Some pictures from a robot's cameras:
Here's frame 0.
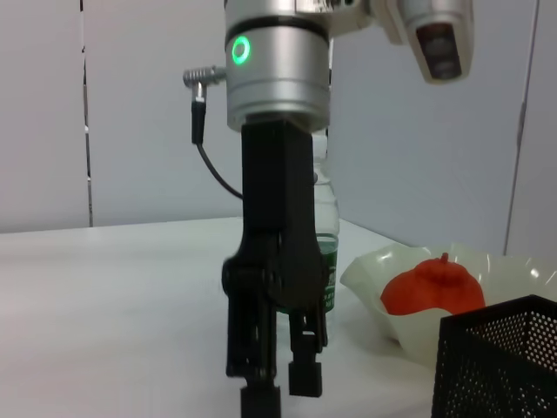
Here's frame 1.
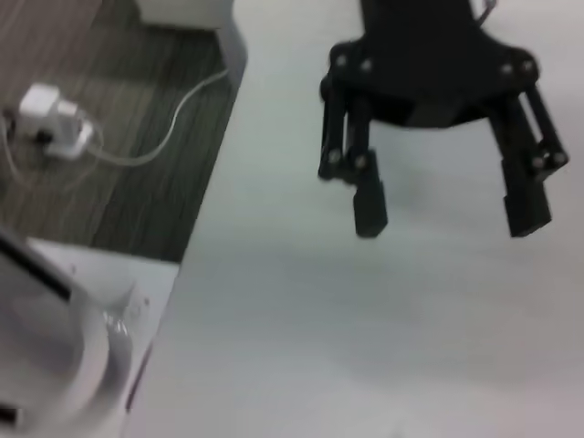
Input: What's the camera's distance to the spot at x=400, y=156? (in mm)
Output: Around 346 mm
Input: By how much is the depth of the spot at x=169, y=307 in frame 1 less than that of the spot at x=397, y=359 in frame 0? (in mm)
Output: 127 mm
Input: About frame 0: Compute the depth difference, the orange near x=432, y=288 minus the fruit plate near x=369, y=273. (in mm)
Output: Around -68 mm
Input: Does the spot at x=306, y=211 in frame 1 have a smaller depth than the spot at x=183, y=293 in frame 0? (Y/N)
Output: Y
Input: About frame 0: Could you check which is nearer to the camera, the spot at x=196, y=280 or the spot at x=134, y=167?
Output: The spot at x=196, y=280
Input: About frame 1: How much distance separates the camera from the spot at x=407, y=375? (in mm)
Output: Around 284 mm
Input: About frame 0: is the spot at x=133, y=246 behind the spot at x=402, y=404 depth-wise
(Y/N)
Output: Y
